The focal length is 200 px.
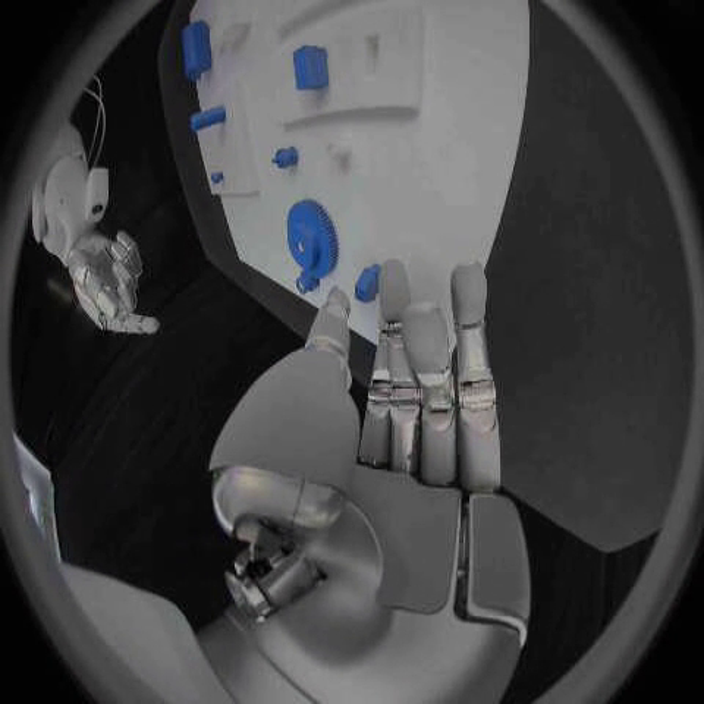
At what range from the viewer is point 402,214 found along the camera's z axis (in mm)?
127

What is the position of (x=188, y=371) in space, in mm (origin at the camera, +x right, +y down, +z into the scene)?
(-617, 61, 583)

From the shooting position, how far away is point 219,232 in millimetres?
333

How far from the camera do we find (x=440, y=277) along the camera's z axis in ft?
0.454

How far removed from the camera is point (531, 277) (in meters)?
0.097

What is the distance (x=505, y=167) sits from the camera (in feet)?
0.236

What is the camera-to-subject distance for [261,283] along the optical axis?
0.312 metres

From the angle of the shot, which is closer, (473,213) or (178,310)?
(473,213)

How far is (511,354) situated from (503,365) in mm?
13

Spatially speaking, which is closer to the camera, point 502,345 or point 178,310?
point 502,345

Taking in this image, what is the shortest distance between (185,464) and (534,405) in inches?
29.67

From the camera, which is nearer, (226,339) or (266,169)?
(266,169)

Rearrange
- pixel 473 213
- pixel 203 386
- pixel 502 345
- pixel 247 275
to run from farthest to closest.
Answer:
pixel 203 386
pixel 247 275
pixel 502 345
pixel 473 213

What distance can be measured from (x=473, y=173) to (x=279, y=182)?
0.177 m

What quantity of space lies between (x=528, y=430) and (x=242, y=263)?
0.465 metres

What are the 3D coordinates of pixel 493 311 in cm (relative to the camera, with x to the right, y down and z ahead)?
(10.3, -2.4, 12.9)

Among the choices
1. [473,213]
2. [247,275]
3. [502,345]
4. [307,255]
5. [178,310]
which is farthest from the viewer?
[178,310]

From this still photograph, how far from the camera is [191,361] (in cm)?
60.8

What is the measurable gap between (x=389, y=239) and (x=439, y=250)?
0.040m

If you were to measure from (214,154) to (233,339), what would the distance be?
59.9cm

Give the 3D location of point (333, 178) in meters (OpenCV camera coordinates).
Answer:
(-0.018, -0.111, 0.138)

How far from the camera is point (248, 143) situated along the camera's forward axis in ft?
0.487

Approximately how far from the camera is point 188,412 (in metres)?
0.501
